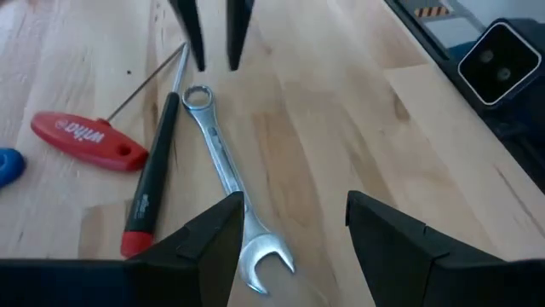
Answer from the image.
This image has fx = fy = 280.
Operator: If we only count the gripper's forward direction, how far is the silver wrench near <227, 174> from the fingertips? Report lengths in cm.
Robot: 5.4 cm
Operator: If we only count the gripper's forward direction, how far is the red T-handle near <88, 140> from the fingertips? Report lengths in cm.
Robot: 5.4 cm
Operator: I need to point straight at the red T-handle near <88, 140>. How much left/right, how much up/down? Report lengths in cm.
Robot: left 11.7 cm, up 1.0 cm
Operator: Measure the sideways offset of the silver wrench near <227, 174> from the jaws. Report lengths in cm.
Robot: left 3.8 cm
